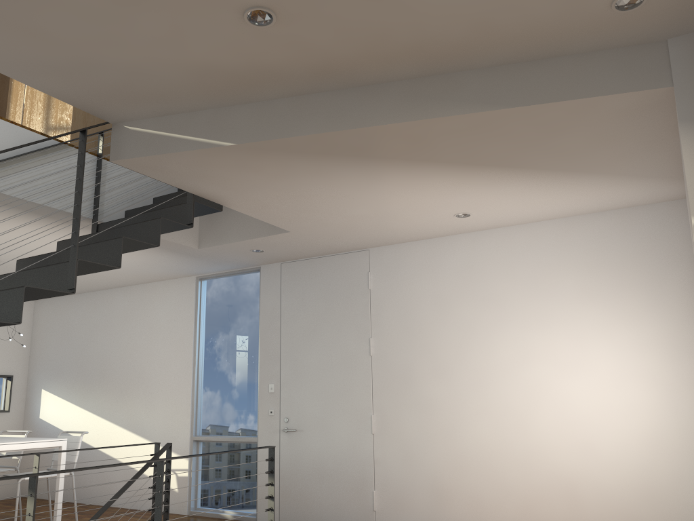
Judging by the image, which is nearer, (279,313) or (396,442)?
(396,442)

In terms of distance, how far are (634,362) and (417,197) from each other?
171 cm

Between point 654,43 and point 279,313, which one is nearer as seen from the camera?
point 654,43

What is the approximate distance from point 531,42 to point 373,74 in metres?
0.68

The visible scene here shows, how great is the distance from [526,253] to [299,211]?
1.63 metres

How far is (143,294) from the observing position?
6183 millimetres

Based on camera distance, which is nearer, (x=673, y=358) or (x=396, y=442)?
(x=673, y=358)

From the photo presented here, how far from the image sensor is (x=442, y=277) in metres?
4.53

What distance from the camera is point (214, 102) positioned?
2.89 meters

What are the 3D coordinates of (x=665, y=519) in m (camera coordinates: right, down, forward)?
(1.88, 1.44, 3.55)

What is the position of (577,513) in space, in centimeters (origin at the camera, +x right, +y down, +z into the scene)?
(146, 150, 380)

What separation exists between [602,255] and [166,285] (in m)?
4.07

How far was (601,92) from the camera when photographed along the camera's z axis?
2.48m

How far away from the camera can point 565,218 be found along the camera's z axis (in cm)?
414

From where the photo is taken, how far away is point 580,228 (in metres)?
4.08

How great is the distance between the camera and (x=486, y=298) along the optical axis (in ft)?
14.2

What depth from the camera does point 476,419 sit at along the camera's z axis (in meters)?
4.22

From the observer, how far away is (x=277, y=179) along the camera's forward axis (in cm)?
335

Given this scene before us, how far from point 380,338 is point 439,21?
2.82 m

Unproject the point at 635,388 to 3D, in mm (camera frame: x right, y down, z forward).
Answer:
(1799, 699, 3747)

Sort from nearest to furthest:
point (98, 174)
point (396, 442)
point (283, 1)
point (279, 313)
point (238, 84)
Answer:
1. point (283, 1)
2. point (238, 84)
3. point (98, 174)
4. point (396, 442)
5. point (279, 313)

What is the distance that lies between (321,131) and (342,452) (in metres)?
2.81

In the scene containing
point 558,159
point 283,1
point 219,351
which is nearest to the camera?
point 283,1
